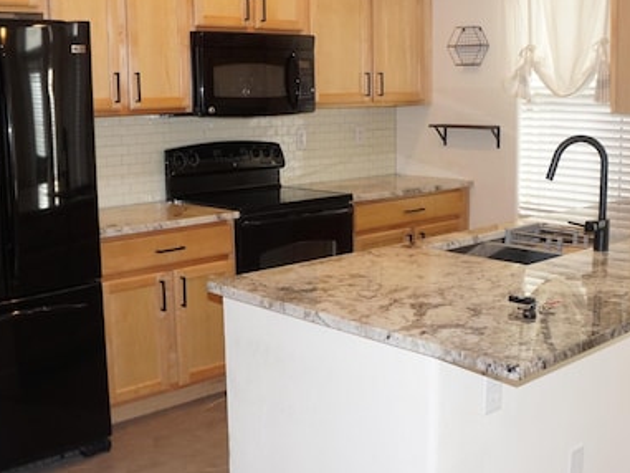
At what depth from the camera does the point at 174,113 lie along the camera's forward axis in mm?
4267

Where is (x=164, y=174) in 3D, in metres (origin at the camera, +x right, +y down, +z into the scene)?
(-0.79, -0.32, 4.58)

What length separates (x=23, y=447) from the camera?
341 centimetres

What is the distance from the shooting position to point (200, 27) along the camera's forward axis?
4267 millimetres

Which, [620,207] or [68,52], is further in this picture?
[620,207]

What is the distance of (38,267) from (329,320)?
1568 mm

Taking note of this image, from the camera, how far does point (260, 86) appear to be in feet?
14.7

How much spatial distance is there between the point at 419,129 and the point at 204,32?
186cm

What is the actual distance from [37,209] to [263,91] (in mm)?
1559

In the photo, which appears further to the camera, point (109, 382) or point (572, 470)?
point (109, 382)

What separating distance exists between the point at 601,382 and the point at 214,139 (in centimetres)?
274

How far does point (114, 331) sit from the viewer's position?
3827 millimetres

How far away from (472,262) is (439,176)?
8.92 ft

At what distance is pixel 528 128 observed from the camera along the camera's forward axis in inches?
200

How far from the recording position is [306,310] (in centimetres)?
231

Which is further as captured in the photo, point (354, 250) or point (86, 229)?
point (354, 250)

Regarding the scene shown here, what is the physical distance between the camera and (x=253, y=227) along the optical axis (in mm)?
4279

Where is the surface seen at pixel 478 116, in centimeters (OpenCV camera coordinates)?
(98, -72, 526)

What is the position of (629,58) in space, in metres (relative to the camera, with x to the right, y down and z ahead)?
(1.20, -0.68, 3.35)

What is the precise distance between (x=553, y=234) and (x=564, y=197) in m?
1.60

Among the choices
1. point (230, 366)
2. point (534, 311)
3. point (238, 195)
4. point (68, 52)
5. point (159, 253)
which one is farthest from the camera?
point (238, 195)

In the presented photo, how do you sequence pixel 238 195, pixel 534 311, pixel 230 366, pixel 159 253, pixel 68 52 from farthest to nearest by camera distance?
1. pixel 238 195
2. pixel 159 253
3. pixel 68 52
4. pixel 230 366
5. pixel 534 311

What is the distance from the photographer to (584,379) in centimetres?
259
